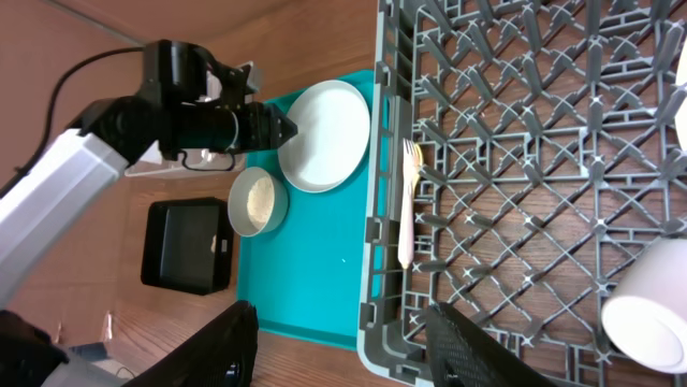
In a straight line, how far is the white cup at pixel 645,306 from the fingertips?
25.6 centimeters

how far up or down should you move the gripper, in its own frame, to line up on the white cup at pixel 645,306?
down 9.9 centimeters

